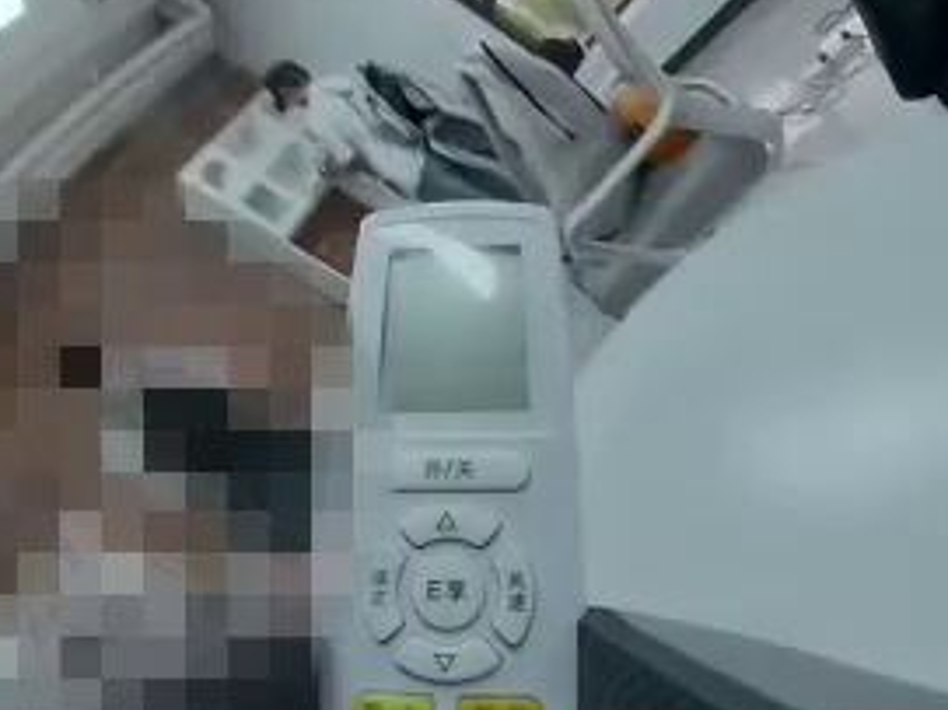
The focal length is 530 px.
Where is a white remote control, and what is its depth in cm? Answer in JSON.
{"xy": [449, 694], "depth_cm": 9.9}
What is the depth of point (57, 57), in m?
2.213
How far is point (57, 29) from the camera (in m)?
2.096
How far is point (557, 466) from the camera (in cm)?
10.9
